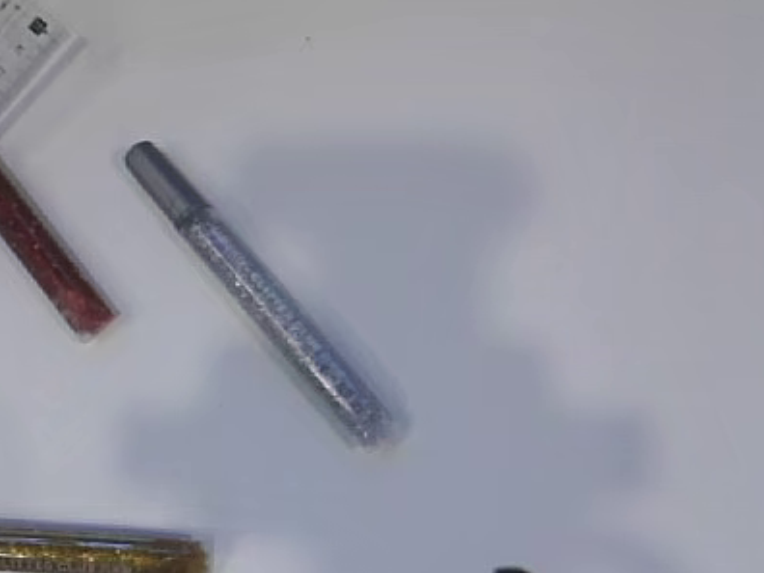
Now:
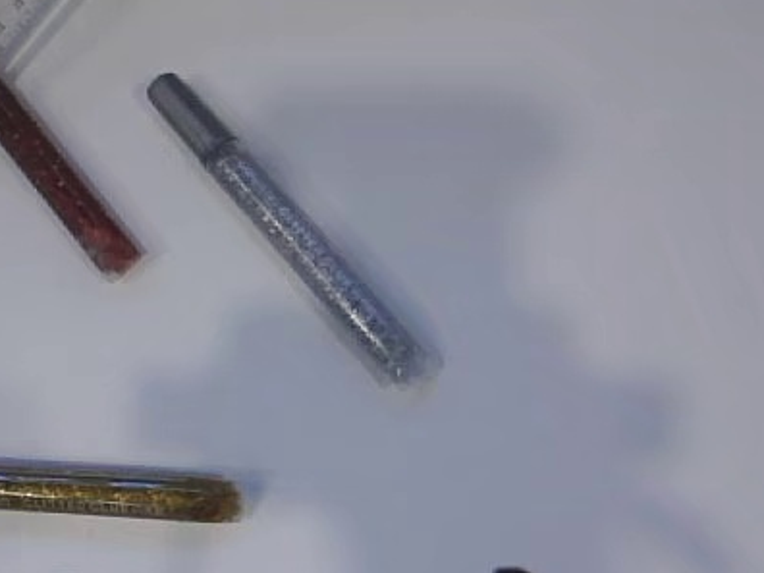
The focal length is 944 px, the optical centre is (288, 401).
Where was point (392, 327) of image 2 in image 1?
[360, 391]
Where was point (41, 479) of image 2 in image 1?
[9, 538]
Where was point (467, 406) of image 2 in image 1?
[433, 469]
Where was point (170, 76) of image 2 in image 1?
[147, 144]
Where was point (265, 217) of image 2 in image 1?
[237, 282]
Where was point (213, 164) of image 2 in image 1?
[187, 230]
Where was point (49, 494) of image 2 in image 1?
[17, 554]
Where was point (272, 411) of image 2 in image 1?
[242, 472]
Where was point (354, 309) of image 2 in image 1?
[322, 373]
